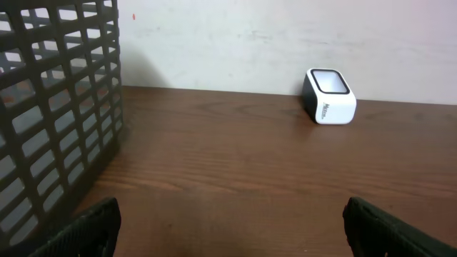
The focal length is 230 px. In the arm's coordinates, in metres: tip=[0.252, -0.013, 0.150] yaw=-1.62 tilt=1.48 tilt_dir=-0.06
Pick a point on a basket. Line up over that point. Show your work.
Basket: at (61, 101)
Where the gripper would land: below the image
Offset right in the image ≈ -0.163 m
Offset up in the image ≈ 0.144 m
Image right, in the arm's axes = (cos(yaw), sin(yaw)) = (cos(-1.62), sin(-1.62)) = (-0.049, -0.999)
Image up, in the arm's axes = (-sin(yaw), cos(yaw)) = (0.999, -0.049)
Move = offset right × image right + offset up × image up = -0.163 × (-0.049, -0.999) + 0.144 × (0.999, -0.049) = (0.152, 0.156) m
Goal = tip + move = (0.252, -0.013) + (0.152, 0.156) = (0.404, 0.143) m
Distance to move = √(0.152² + 0.156²) = 0.218 m
Lined up before the move (within 0.02 m)? 0.218 ≥ 0.02, so no
